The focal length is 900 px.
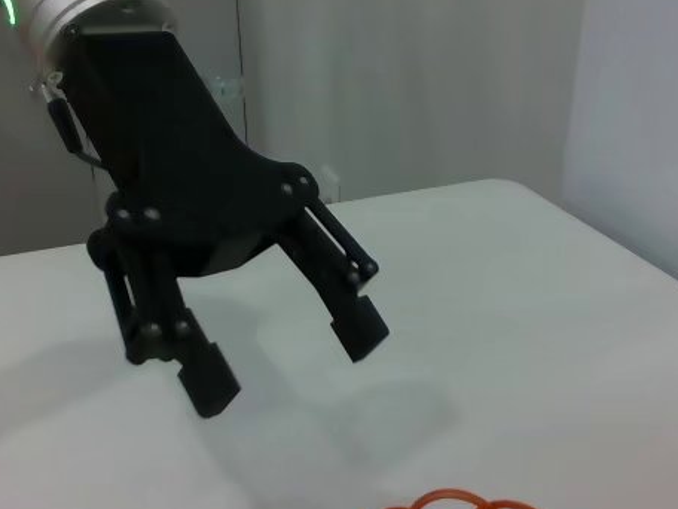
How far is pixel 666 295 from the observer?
65.2cm

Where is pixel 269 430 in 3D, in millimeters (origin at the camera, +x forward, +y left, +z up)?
(504, 39, -99)

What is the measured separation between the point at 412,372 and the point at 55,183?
1.675 m

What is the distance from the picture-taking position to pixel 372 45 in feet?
4.670

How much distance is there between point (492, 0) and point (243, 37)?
1.112 m

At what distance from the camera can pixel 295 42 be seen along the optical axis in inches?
69.39

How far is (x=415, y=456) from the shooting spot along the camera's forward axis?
0.488 meters

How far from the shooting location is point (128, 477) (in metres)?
0.467

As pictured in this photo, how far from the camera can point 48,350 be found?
0.572m

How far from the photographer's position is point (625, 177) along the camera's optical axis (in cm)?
73.6

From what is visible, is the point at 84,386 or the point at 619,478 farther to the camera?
the point at 84,386

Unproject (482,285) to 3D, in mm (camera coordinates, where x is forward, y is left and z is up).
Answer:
(662, -105, -22)

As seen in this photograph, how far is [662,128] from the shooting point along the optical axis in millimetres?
688

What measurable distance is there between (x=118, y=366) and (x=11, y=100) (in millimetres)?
1560

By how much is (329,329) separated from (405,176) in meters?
0.830

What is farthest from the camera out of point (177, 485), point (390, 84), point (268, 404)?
point (390, 84)

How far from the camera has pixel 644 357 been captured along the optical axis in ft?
1.901

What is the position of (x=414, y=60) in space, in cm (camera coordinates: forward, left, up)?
(129.7, -10.7, 27.7)

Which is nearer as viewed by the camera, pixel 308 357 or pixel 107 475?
pixel 107 475

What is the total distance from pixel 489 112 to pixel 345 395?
66.5cm

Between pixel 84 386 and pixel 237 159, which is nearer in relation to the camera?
pixel 237 159

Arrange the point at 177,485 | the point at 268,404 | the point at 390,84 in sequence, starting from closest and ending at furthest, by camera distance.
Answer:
1. the point at 177,485
2. the point at 268,404
3. the point at 390,84

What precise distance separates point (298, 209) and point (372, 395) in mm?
219
